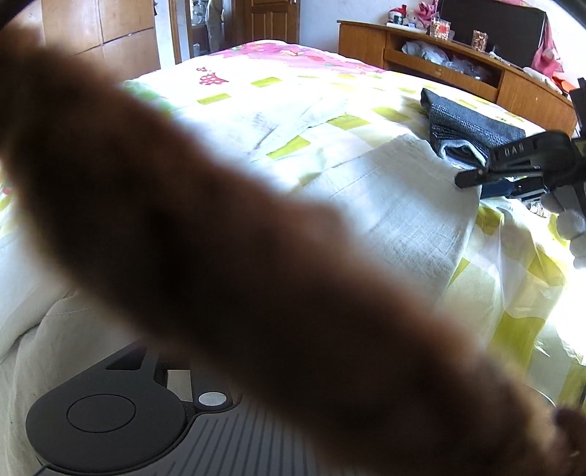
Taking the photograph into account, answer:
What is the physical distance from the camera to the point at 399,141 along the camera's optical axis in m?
0.308

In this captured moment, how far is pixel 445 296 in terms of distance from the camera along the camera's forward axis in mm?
169

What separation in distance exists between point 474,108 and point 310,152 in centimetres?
53.9

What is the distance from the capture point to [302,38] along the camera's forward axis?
190.7 cm

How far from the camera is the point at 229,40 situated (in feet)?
9.718

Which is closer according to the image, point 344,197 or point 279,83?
point 344,197

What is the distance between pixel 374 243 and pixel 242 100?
367mm

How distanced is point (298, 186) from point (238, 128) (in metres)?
0.160

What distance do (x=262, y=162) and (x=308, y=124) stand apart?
0.112 metres

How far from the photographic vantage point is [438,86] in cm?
58.8

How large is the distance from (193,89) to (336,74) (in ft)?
1.100

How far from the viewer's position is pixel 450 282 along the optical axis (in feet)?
0.575

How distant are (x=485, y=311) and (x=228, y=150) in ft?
1.011

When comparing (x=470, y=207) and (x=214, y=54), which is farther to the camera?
(x=214, y=54)

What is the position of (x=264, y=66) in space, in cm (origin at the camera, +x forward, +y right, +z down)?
(59.5, -7.5, -48.7)

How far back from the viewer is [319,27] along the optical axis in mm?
1717

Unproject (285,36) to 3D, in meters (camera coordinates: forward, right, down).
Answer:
(1.957, -0.078, -2.002)

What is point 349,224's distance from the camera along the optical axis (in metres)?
0.209

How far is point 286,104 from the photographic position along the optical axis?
394 millimetres

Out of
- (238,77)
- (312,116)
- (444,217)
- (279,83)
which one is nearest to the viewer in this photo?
(444,217)

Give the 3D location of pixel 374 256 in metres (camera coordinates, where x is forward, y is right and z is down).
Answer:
(0.186, 0.056, 0.003)

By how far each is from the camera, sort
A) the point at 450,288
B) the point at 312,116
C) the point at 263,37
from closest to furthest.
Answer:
the point at 450,288
the point at 312,116
the point at 263,37

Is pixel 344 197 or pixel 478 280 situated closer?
pixel 478 280
